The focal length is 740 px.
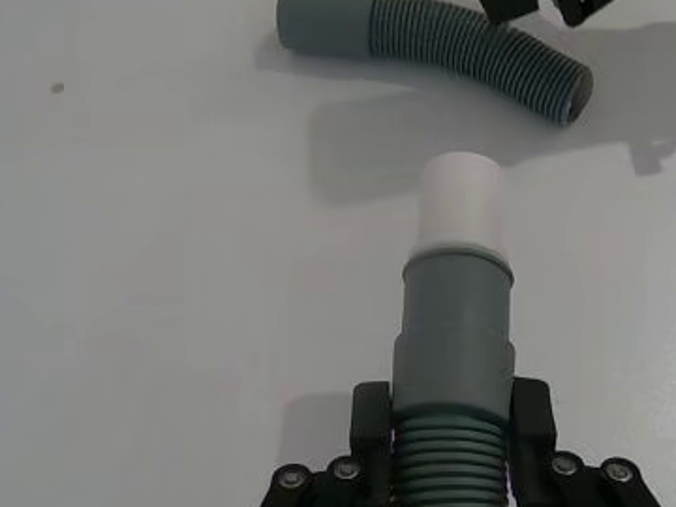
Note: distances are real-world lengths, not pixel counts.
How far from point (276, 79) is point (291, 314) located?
108mm

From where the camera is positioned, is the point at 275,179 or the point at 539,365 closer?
the point at 539,365

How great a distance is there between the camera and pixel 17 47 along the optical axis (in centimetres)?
33.4

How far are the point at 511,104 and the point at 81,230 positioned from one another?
16.5 cm

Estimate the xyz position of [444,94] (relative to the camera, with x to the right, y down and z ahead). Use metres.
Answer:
(0.042, -0.062, 0.292)

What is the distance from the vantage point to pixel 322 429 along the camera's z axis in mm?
225

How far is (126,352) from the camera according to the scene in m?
0.247

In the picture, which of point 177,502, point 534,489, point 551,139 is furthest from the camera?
point 551,139

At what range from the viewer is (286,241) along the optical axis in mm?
266

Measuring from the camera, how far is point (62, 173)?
0.292 metres

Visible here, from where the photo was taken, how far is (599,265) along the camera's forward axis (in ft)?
0.800

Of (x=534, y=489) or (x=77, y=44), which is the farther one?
(x=77, y=44)

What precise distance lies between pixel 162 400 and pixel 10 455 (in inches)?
1.81

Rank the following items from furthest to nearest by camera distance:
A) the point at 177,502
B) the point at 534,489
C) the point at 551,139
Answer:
the point at 551,139 → the point at 177,502 → the point at 534,489

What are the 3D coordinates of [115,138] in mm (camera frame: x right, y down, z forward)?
(-85, -44, 301)

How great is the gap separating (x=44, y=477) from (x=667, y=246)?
21.2cm

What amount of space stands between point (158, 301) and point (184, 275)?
13 mm

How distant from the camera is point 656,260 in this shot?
241mm

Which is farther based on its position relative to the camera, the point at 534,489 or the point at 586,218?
the point at 586,218

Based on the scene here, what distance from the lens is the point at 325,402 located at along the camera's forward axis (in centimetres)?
23.0

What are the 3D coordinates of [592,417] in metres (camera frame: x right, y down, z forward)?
(0.077, 0.050, 0.215)

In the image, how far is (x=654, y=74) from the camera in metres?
0.285
